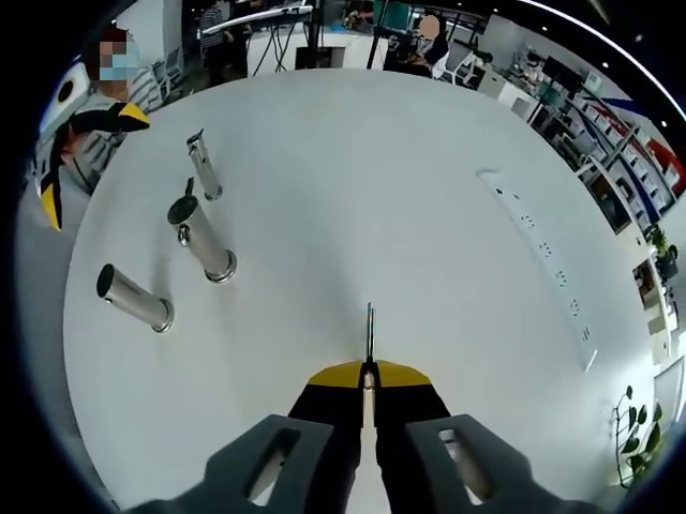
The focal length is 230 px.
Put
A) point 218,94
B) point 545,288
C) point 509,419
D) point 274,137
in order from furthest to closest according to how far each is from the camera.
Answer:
point 218,94, point 274,137, point 545,288, point 509,419

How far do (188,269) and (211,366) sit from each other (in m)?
0.076

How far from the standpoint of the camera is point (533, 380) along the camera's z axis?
134 millimetres

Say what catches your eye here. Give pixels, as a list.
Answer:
- thin cotter pin [369,328]
- white power strip [553,263]

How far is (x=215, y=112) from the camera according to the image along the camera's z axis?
9.97 inches

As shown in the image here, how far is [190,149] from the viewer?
12.2cm

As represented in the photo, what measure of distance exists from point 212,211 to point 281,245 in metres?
0.077

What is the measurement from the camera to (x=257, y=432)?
0.049 m

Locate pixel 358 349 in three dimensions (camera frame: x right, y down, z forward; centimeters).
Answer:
(0.1, 5.4, 13.4)

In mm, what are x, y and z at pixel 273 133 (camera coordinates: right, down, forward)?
(-100, -156, 229)

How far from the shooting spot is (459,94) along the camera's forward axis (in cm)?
46.2

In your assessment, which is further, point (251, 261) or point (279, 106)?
point (279, 106)

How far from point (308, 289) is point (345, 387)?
0.078 metres

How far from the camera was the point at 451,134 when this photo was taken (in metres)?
0.295

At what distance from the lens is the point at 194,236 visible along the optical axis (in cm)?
10.0

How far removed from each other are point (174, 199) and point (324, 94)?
28.9 centimetres

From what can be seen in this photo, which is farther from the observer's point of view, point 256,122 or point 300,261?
point 256,122

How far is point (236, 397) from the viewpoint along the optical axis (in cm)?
10.7
